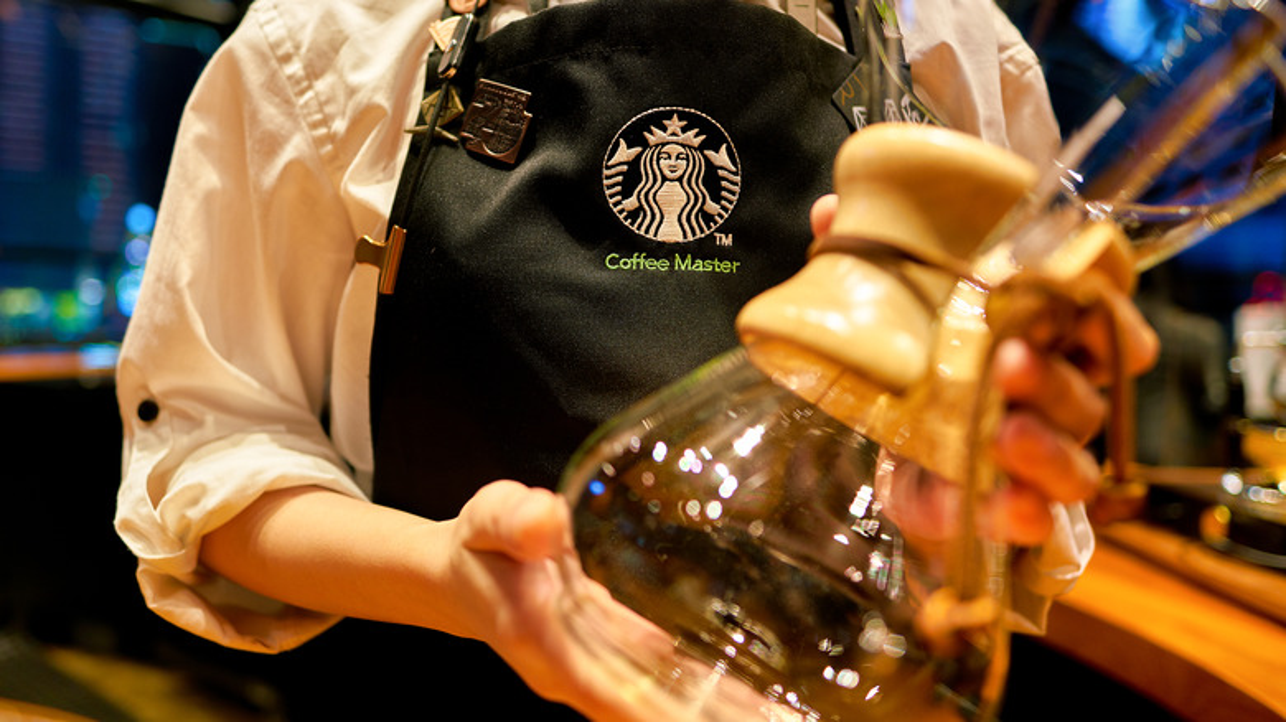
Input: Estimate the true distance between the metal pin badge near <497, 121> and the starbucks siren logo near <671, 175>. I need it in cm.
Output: 10
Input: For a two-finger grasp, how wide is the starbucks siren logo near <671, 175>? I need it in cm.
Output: 7
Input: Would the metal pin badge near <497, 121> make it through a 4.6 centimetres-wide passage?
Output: Yes.
